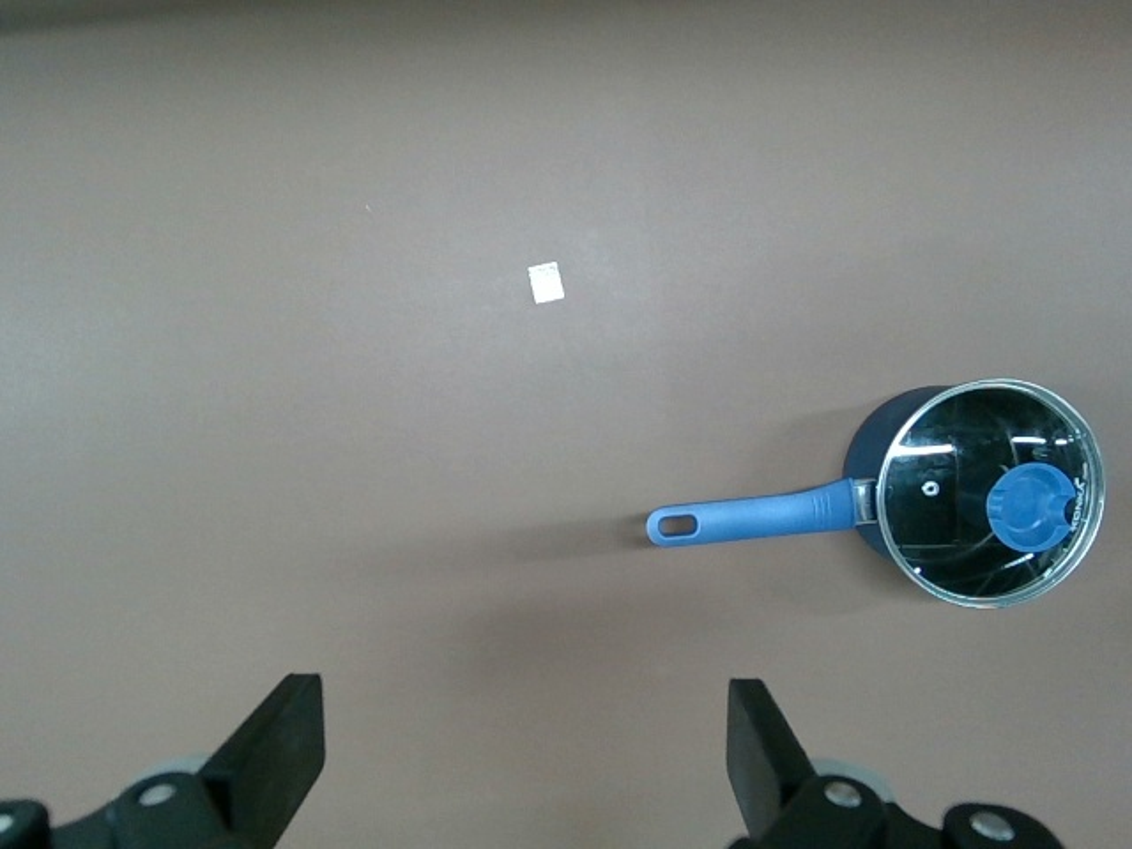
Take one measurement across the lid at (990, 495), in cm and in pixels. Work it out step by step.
True size: about 17.0 cm
Edge pixels: (990, 381), (990, 605)
Size in the image = 605 - 381 = 224 px
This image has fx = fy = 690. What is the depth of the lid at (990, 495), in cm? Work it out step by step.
Distance = focal length * true size / size in the image = 690 * 17.0 / 224 = 52.4 cm
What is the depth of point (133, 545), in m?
0.590
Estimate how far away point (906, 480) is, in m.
0.509
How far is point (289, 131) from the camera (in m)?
0.564
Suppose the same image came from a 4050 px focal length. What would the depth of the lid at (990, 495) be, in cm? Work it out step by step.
Distance = focal length * true size / size in the image = 4050 * 17.0 / 224 = 307.4 cm
